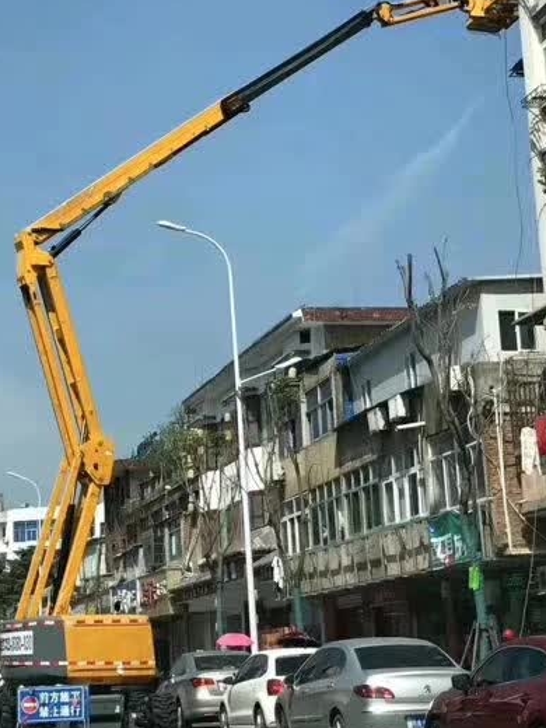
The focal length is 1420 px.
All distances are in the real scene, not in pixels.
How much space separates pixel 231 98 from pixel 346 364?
13436 mm

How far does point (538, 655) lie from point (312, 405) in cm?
2822

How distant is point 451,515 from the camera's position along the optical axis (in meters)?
30.6

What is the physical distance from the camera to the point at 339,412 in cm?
3929

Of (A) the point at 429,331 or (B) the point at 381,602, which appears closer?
(A) the point at 429,331

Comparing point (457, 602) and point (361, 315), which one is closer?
point (457, 602)

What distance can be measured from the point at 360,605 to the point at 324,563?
1523 millimetres

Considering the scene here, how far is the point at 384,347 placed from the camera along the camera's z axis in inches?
1412

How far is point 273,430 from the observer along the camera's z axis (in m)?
46.6

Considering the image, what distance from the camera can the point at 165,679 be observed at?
3138cm

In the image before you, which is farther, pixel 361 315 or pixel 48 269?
pixel 361 315

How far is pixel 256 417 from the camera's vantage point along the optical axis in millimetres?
50242

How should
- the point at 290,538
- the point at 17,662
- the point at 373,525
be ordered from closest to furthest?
the point at 17,662
the point at 373,525
the point at 290,538

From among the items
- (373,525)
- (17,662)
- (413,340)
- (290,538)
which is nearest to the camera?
(17,662)

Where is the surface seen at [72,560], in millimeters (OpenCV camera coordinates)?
(-3388, 3311, 24127)

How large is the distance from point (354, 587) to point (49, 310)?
15642 millimetres

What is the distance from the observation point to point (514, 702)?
14.2m

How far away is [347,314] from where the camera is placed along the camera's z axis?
48.3m

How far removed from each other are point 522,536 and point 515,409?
2.54m

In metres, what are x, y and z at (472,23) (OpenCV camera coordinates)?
(3.79, -6.46, 26.82)

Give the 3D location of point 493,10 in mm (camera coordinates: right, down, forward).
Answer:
(4154, -6651, 26621)

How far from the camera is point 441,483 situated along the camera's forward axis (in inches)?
1278

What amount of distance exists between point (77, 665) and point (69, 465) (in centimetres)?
340
